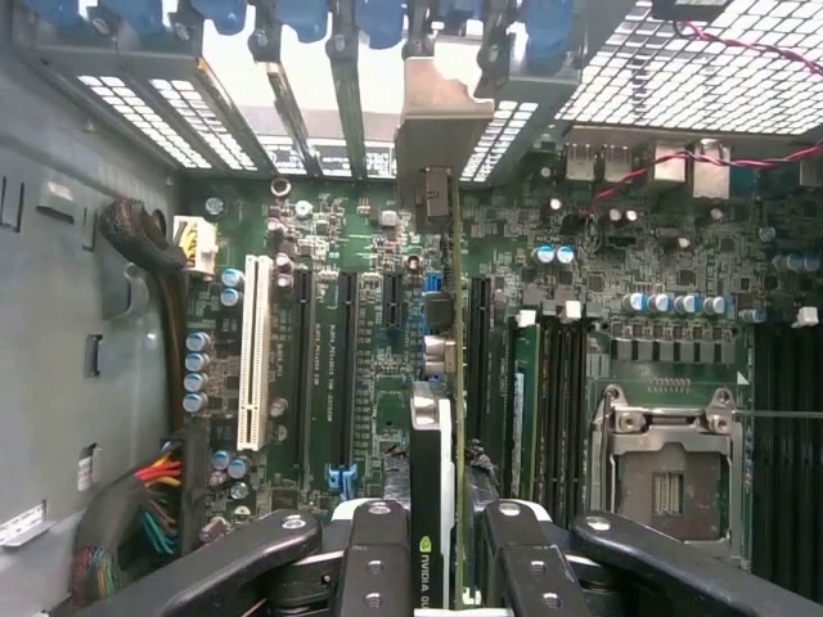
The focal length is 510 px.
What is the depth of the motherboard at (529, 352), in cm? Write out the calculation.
Actual span ≈ 27.5 cm
Edge pixels: (188, 327), (756, 369)
Span in pixels = sqrt((756 - 188)^2 + (369 - 327)^2) = 570 px
Depth = focal length * actual span / span in pixels = 510 * 27.5 / 570 = 24.6 cm
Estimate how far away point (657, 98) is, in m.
0.19
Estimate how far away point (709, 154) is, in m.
0.22
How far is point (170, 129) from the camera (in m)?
0.18
